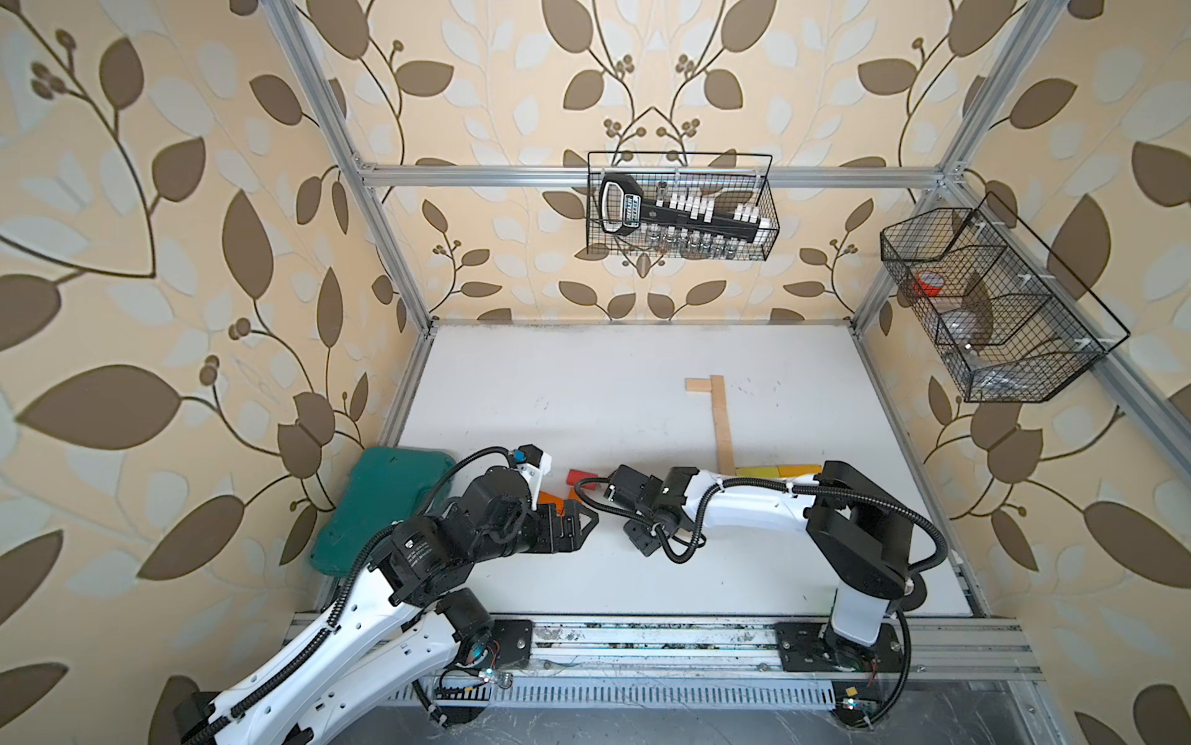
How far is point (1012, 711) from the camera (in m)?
0.707
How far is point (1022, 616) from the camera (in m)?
0.778
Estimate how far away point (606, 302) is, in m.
1.219
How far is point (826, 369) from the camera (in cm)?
112.2
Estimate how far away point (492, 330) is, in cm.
122.3
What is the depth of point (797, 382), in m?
1.099
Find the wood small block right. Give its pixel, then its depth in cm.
(693, 385), 109.2 cm
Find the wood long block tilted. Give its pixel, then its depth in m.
(719, 401), 1.063 m
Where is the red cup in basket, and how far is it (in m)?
(928, 283), 0.819 m
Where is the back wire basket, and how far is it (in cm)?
(752, 188), 93.8 cm
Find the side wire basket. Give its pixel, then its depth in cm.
(1012, 323), 74.2 cm
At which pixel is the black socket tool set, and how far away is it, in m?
(623, 208), 0.873 m
